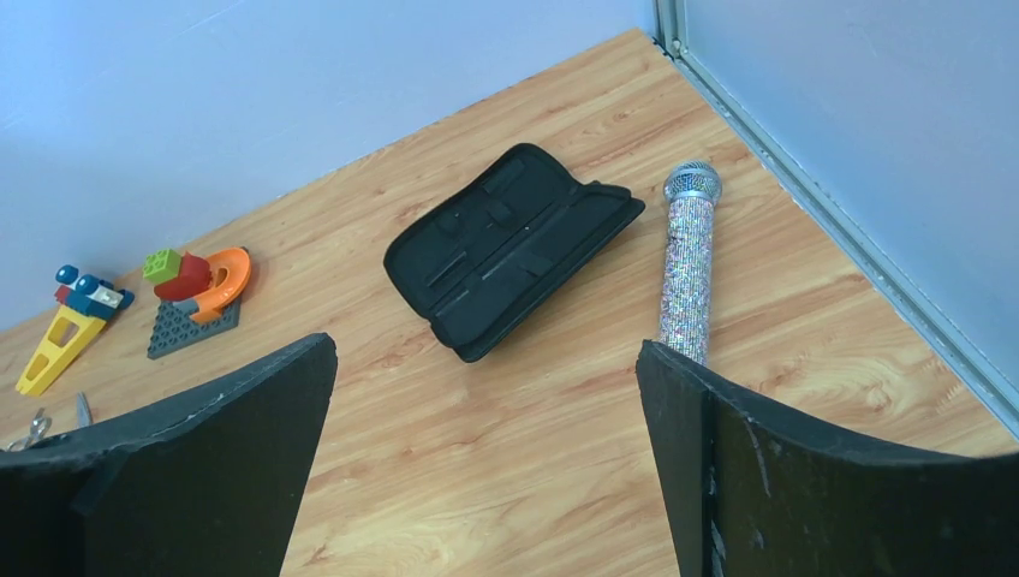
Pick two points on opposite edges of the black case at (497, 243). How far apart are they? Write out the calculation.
Actual span ≈ 21.8 cm
Opposite edges: (419, 315), (572, 176)
Span in pixels = √((572 - 419)² + (315 - 176)²) = 207 px
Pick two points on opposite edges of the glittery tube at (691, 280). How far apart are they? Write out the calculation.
Actual span ≈ 3.5 cm
Opposite edges: (664, 279), (710, 281)
Span in pixels = √((710 - 664)² + (281 - 279)²) = 46 px
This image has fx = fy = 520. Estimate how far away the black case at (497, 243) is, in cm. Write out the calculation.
Depth = focal length × actual span / span in pixels = 520 × 21.8 / 207 = 54.8 cm
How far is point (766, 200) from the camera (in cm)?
47.5
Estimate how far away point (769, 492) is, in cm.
7.4
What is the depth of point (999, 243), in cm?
32.7
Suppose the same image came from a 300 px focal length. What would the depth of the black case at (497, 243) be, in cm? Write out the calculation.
Depth = focal length × actual span / span in pixels = 300 × 21.8 / 207 = 31.6 cm
